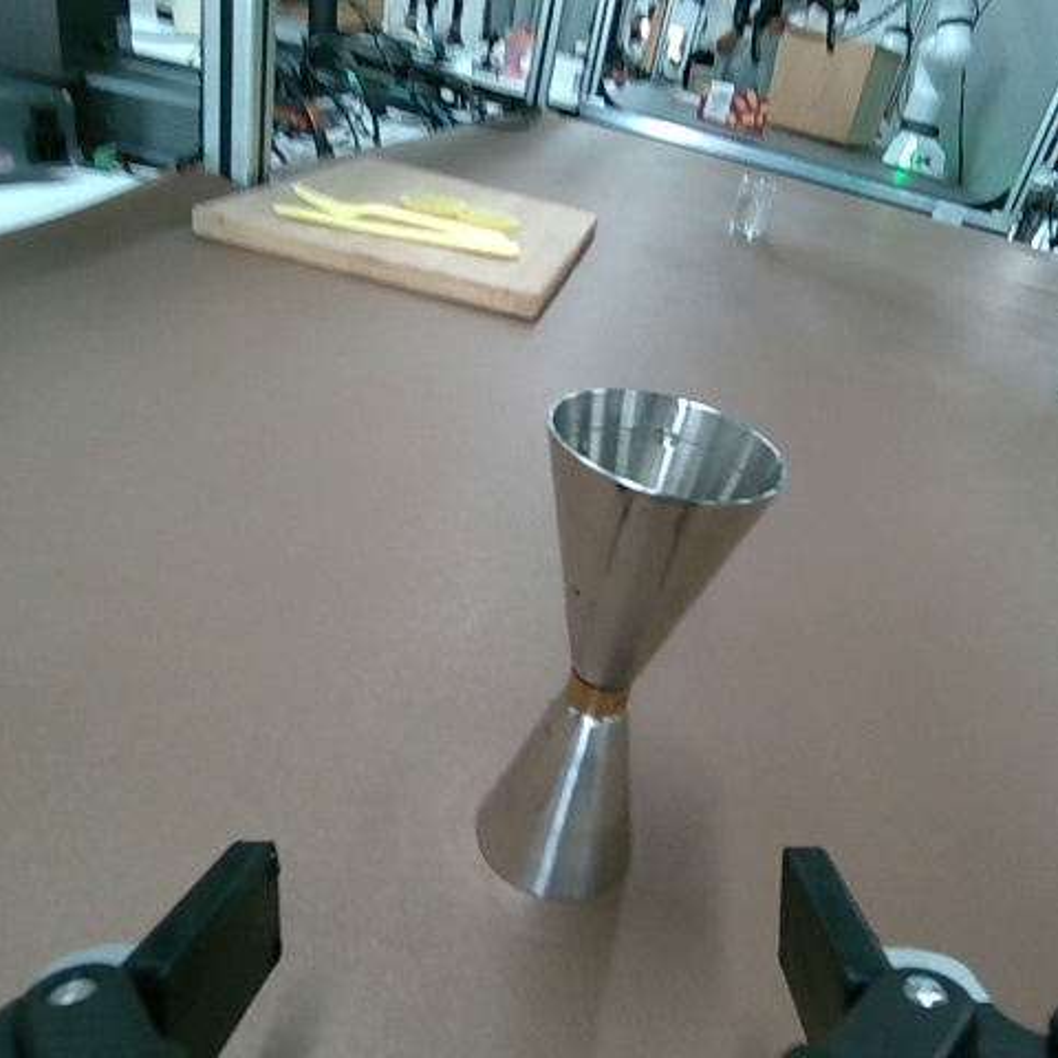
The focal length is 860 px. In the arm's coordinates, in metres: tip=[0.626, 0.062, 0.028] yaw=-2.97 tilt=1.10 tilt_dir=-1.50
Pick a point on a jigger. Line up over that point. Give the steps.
Jigger: pixel (558, 825)
Going straight down, the gripper lands at: (504, 976)
Offset right in the image ≈ 0.010 m
Offset up in the image ≈ 0.032 m
Image right, in the arm's axes = (cos(yaw), sin(yaw)) = (cos(-2.97), sin(-2.97)) = (-0.985, -0.171)
Image up, in the arm's axes = (-sin(yaw), cos(yaw)) = (0.171, -0.985)
Move = offset right * image right + offset up * image up = 0.010 * (-0.985, -0.171) + 0.032 * (0.171, -0.985) = (-0.004, -0.033) m
Goal = tip + move = (0.626, 0.062) + (-0.004, -0.033) = (0.622, 0.029) m
Length of the move = sqrt((-0.004)^2 + (-0.033)^2) = 0.033 m
Lined up to begin with (within 0.02 m)? 0.033 >= 0.02, so no
